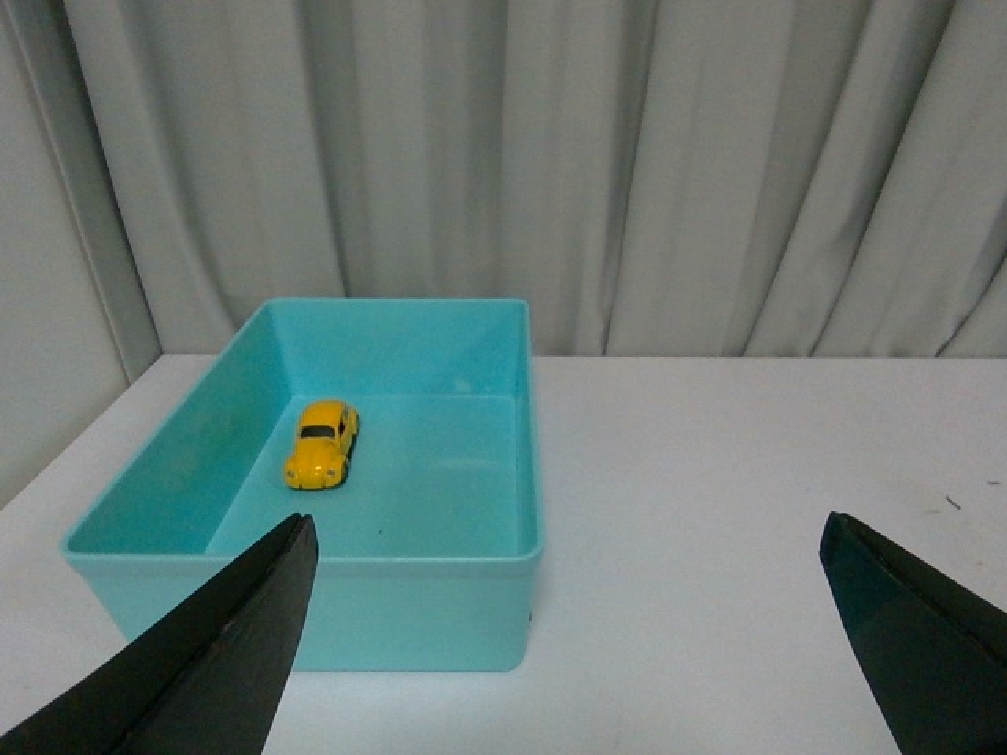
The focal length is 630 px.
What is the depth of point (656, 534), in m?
0.463
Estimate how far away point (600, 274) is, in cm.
61.9
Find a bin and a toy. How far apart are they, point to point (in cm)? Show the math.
Bin: at (474, 615), depth ~ 32.9 cm
Toy: at (323, 442), depth ~ 48.6 cm
Difference across the image ~ 14.6 cm
Depth difference = 48.6 - 32.9 = 15.7 cm
Total distance = sqrt(difference across the image**2 + depth difference**2) = sqrt(14.6**2 + 15.7**2) = 21.4 cm
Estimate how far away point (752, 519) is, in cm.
48.0
